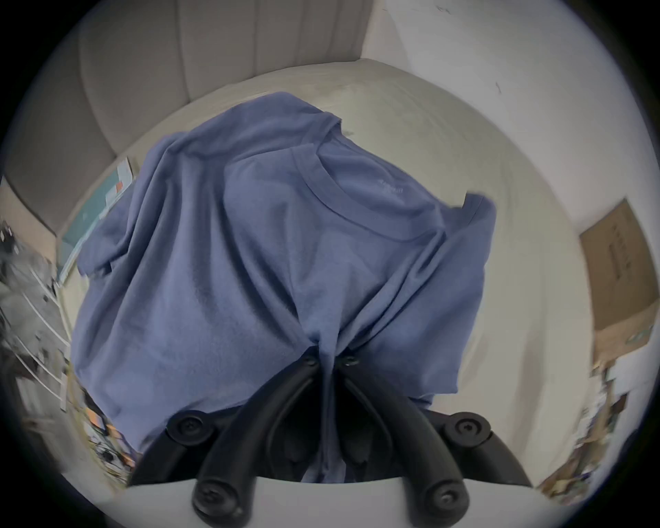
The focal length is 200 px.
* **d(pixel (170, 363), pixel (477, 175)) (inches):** 18.9
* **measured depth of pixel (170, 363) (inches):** 4.6
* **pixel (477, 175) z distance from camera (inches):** 10.0
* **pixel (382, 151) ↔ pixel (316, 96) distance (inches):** 7.6
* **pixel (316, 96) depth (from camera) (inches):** 10.5
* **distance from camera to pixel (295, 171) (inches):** 6.4
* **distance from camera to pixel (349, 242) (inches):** 6.0
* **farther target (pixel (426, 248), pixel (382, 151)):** pixel (382, 151)
